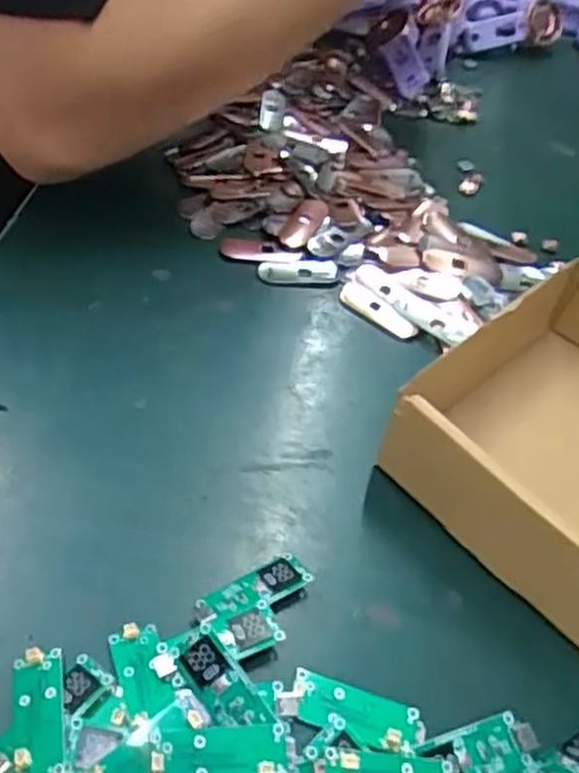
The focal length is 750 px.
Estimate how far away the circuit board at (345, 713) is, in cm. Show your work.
Edge pixels: (284, 692), (422, 742)
True span ≈ 5.5 cm
Span in pixels = √((422 - 284)² + (742 - 692)²) = 147 px
Distance from the camera = focal length · true span / span in pixels = 750 · 5.5 / 147 = 28.1 cm
